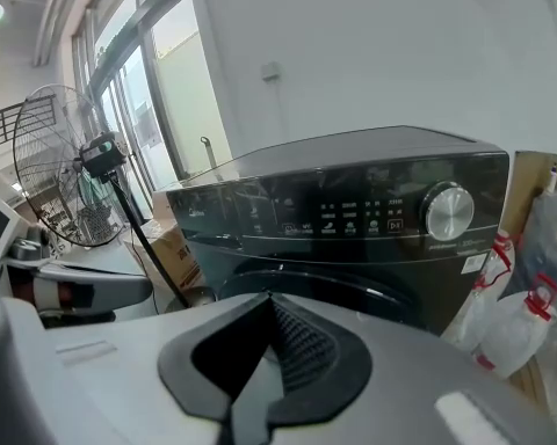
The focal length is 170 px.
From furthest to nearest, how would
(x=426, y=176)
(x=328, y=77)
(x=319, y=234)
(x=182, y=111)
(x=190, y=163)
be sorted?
(x=190, y=163)
(x=182, y=111)
(x=328, y=77)
(x=319, y=234)
(x=426, y=176)

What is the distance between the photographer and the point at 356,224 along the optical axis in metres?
0.20

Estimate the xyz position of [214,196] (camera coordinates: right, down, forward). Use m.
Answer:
(-0.104, -0.042, 0.270)

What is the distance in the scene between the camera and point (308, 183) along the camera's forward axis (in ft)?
0.66

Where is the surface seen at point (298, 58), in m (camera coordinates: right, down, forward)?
(0.107, -0.787, 0.640)

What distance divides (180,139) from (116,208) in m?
2.14

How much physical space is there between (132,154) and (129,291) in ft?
8.43

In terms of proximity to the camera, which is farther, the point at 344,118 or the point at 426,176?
the point at 344,118

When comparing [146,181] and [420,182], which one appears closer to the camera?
[420,182]

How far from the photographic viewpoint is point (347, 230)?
212 mm

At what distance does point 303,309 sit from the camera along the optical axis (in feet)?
0.27

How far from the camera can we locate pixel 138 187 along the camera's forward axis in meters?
2.03

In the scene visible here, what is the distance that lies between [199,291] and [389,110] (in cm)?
155.7

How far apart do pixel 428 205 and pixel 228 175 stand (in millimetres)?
288

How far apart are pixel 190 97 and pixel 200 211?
147.2 centimetres

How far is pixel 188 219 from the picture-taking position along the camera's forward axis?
1.111ft

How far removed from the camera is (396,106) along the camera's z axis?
2.041 feet

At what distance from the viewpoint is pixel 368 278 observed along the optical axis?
0.802ft

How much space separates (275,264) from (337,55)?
929 millimetres

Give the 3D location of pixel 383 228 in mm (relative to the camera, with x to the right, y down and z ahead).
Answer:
(126, 9, 195)

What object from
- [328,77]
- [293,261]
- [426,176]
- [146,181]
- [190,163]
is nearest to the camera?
[426,176]

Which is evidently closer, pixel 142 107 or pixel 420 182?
pixel 420 182

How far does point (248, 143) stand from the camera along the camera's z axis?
955 mm
